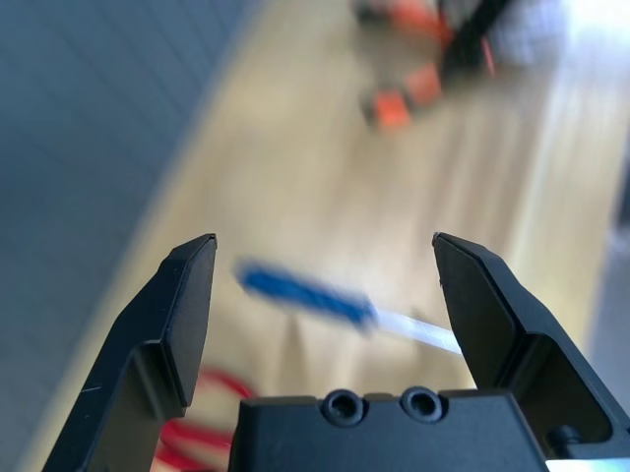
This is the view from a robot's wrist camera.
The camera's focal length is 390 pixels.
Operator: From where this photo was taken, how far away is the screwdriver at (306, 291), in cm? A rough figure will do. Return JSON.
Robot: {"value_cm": 26}
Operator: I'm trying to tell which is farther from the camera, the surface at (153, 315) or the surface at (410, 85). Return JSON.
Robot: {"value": "surface at (410, 85)"}
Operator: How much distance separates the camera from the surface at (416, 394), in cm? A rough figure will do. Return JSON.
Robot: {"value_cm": 6}
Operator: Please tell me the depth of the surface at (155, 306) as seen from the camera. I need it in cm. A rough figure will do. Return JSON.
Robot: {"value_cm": 9}
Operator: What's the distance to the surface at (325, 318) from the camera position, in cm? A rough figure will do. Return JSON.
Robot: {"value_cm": 25}
